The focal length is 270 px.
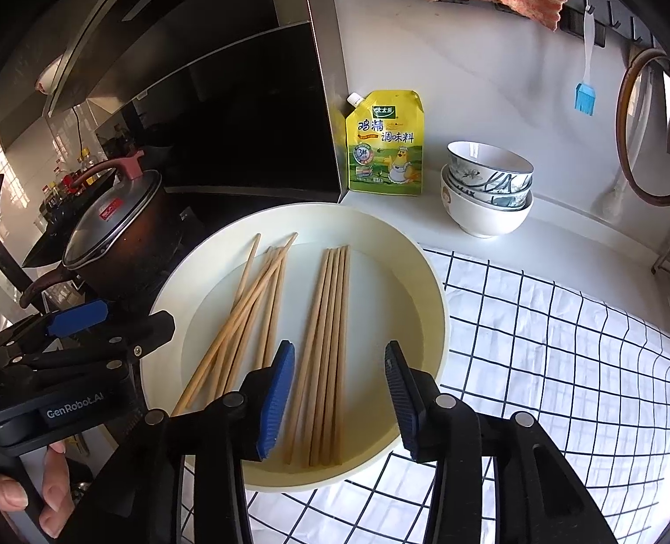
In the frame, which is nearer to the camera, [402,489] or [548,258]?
[402,489]

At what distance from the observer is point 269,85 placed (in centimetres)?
31.8

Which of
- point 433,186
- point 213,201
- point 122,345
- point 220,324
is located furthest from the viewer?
point 213,201

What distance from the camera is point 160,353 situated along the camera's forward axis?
0.753 ft

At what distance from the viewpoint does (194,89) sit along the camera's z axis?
35.6 cm

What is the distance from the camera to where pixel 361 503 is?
6.57 inches

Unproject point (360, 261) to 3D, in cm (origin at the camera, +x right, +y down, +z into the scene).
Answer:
(2.9, -1.3, 30.9)

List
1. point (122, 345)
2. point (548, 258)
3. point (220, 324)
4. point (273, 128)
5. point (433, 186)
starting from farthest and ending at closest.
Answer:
point (433, 186) > point (273, 128) > point (548, 258) > point (220, 324) > point (122, 345)

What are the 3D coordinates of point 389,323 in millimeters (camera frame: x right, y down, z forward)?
(53, 50, 256)

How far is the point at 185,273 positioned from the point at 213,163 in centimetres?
32.2

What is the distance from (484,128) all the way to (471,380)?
0.345 meters

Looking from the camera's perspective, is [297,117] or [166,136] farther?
[166,136]

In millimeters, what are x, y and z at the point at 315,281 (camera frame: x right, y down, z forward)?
(-21, 10, 301)

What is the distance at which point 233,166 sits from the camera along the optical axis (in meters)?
0.477

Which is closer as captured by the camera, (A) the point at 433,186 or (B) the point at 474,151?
(B) the point at 474,151

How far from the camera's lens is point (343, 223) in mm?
304

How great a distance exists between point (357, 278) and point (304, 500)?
0.770ft

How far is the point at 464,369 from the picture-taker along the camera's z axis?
0.234 m

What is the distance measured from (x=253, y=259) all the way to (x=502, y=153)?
373 mm

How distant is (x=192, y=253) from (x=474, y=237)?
1.224ft

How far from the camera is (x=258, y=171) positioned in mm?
464

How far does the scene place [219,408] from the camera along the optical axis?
0.068 m

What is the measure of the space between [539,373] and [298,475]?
0.257 m
